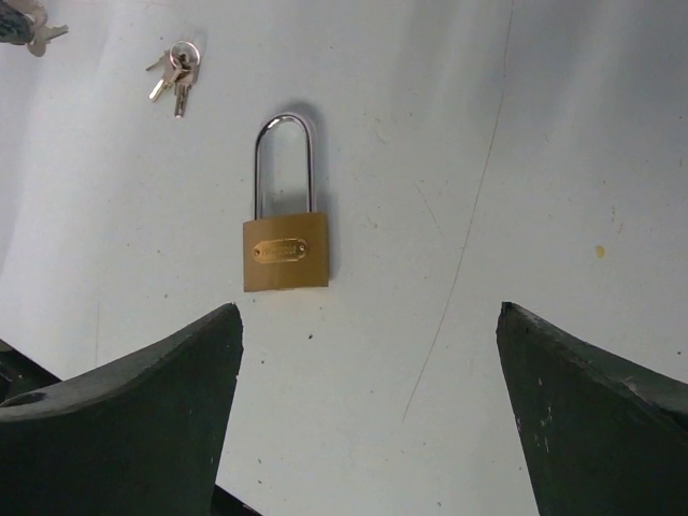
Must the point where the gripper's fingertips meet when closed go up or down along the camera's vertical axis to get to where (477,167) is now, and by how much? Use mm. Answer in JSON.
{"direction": "up", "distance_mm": 67}

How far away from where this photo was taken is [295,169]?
0.989ft

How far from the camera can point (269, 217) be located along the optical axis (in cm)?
28.8

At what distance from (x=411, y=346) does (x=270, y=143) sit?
162 mm

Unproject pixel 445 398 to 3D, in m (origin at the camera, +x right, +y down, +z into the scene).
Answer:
(0.055, 0.076, 0.246)

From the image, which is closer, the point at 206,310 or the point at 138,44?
the point at 206,310

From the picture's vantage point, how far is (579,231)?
22.3 centimetres

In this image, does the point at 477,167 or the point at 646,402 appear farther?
the point at 477,167

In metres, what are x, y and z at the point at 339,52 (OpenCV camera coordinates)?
(-0.003, -0.131, 0.295)

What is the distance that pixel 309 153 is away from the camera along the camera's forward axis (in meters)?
0.30

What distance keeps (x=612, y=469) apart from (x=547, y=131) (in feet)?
0.65

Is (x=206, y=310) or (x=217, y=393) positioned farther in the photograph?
(x=206, y=310)

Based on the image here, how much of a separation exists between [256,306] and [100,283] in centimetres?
15.0

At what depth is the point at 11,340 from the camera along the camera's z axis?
41.5 centimetres

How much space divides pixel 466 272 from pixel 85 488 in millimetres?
207

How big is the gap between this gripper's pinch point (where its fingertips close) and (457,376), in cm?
11.8

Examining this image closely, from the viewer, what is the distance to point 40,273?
40.6cm

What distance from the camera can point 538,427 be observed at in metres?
0.11

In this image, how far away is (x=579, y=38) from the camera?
0.759 feet

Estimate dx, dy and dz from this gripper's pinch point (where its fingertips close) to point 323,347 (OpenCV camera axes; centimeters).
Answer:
(-2.1, 3.7, 13.2)

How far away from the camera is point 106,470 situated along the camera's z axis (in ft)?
0.24

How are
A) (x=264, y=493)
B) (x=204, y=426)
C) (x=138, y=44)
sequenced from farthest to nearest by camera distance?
(x=138, y=44), (x=264, y=493), (x=204, y=426)

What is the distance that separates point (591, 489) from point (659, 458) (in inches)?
0.97

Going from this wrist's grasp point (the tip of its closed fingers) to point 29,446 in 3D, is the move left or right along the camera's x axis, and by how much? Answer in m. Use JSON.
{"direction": "left", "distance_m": 0.047}

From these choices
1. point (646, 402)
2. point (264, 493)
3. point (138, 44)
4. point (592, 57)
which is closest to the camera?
point (646, 402)

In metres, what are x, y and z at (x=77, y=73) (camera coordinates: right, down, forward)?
(-0.228, -0.158, 0.408)

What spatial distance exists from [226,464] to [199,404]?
8.67 inches
